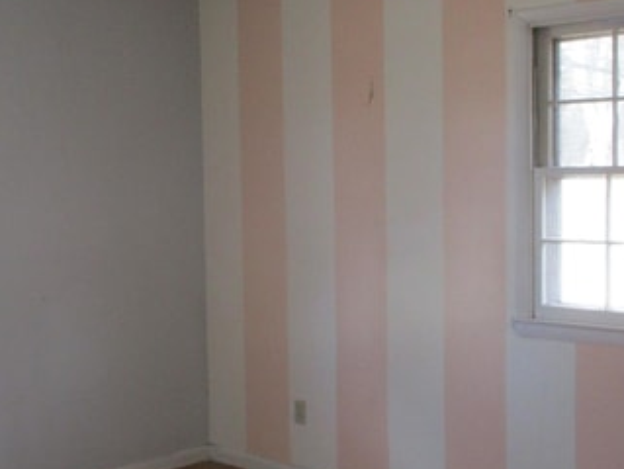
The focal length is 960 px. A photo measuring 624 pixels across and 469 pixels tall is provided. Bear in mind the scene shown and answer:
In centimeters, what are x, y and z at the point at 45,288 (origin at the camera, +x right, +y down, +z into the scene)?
(-125, 25, 449)

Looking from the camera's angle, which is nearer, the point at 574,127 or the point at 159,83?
the point at 574,127

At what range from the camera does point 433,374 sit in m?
4.29

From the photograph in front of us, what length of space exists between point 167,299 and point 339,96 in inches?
55.6

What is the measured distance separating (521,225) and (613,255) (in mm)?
377

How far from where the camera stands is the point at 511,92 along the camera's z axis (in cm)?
396

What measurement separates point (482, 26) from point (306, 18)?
97cm

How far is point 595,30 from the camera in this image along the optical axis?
3818 mm

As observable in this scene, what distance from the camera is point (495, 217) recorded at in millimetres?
4033

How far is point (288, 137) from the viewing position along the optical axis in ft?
15.7

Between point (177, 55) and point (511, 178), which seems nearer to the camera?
point (511, 178)

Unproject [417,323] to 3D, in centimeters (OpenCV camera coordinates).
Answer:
(47, 40, 433)

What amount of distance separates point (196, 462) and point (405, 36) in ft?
8.23

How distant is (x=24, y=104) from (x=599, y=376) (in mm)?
2760

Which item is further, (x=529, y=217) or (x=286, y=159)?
(x=286, y=159)

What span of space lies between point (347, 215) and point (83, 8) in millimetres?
1603

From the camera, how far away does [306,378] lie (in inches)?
188

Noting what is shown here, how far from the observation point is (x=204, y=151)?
17.0 ft

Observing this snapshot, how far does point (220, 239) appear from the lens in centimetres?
514

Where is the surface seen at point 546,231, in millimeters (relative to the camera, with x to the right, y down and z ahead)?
(959, -11, 3976)

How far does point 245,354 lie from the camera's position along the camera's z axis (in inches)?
199
